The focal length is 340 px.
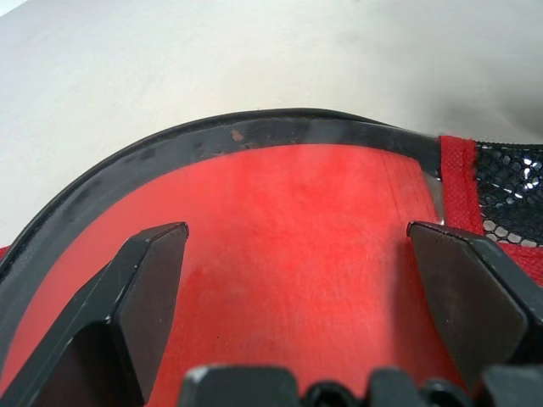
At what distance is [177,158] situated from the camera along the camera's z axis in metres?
0.149

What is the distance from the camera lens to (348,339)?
3.71 inches

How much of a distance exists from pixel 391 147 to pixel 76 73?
26.0 cm

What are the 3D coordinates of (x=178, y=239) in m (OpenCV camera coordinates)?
(-0.028, 0.010, 0.100)

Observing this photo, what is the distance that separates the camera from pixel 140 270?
0.068 metres

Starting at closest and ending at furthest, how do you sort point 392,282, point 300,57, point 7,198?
point 392,282 < point 7,198 < point 300,57

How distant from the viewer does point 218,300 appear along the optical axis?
0.107m

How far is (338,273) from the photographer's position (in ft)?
0.346

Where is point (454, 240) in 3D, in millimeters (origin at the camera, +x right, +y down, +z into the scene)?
(43, 8, 80)

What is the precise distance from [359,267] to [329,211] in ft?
0.079

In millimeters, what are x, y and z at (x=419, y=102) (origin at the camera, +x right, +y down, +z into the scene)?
(75, -54, 172)

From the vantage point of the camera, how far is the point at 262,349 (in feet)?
0.313

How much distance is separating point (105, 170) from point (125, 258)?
3.52 inches

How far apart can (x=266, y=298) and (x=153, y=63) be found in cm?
22.5

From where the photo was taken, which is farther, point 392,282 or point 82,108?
point 82,108

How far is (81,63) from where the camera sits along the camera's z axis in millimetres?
280

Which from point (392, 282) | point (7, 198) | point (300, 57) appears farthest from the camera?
point (300, 57)

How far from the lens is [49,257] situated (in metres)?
0.125

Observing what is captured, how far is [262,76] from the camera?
0.214 m

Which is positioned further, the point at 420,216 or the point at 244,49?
the point at 244,49

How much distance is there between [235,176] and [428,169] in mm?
75

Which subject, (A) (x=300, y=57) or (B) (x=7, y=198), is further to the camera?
(A) (x=300, y=57)

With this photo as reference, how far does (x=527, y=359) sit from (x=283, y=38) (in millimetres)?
241
